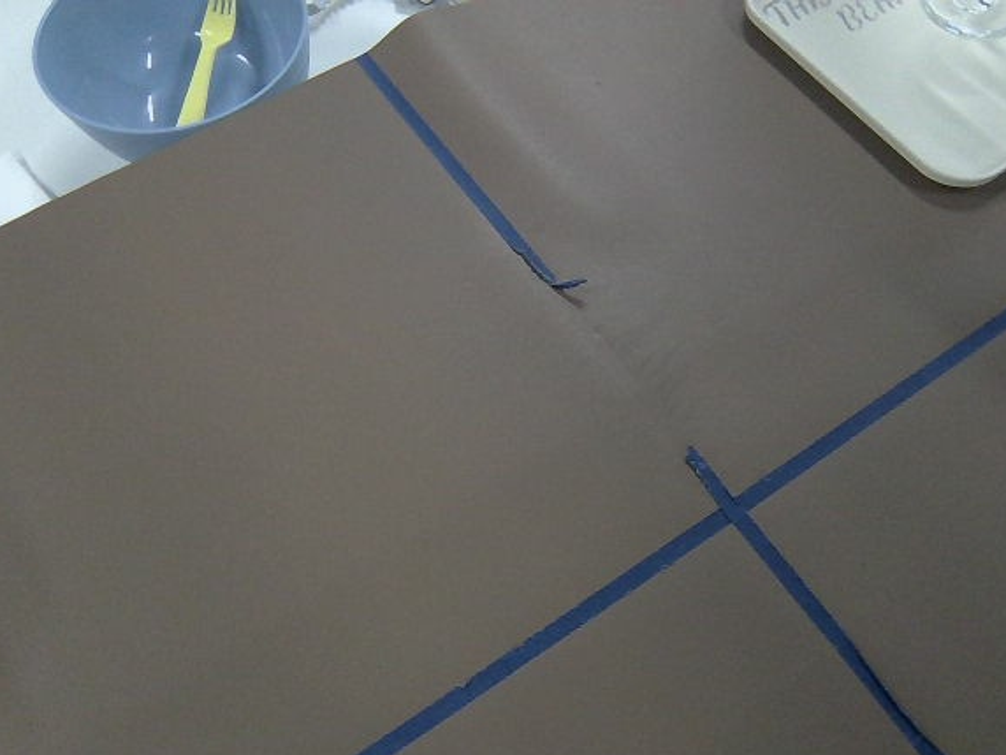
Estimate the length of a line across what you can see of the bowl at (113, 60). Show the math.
Real size ≈ 18.4 cm
Edge pixels: (39, 80), (303, 80)
Size in pixels = 303 − 39 = 264 px
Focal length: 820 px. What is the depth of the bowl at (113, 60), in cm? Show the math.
Depth = focal length × real size / size in pixels = 820 × 18.4 / 264 = 57.2 cm
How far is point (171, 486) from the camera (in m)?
0.441
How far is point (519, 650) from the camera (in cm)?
40.6
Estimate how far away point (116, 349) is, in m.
0.475
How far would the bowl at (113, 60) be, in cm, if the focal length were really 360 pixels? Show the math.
Depth = focal length × real size / size in pixels = 360 × 18.4 / 264 = 25.1 cm
